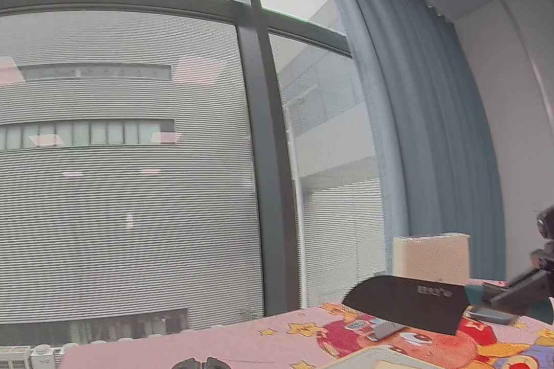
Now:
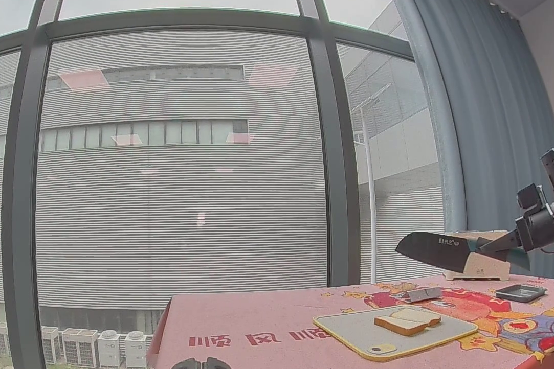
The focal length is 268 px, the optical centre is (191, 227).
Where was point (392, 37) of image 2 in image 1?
[330, 30]
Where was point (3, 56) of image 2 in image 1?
out of view
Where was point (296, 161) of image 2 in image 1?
[223, 161]
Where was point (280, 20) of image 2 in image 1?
[208, 3]
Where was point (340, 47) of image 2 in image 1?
[273, 38]
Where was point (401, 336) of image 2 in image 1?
out of view
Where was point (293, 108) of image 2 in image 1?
[219, 100]
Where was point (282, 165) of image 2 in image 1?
[206, 166]
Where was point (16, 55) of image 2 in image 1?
out of view
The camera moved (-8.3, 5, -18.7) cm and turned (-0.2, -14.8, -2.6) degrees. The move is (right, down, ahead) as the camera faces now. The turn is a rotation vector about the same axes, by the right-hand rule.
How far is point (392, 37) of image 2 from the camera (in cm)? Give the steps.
Match in image 1: (330, 30)
Lens distortion: too large to triangulate
Depth ≈ 113.2 cm
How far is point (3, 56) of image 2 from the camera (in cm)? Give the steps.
Match in image 1: out of view, so can't triangulate
Depth ≈ 111.2 cm
